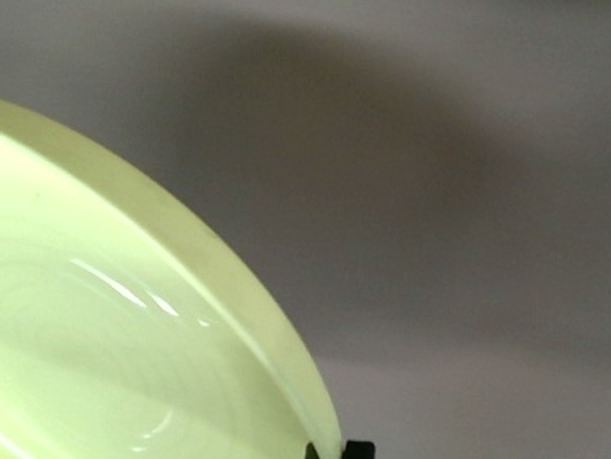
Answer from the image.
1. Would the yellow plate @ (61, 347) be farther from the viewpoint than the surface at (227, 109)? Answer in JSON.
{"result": false}
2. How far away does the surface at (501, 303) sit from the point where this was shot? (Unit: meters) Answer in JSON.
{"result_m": 0.309}
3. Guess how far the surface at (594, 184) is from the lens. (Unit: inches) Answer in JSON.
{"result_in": 10.3}
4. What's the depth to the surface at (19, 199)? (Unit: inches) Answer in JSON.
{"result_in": 6.2}
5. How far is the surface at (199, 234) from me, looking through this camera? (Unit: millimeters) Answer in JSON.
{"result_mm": 127}
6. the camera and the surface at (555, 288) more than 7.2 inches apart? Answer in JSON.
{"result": true}
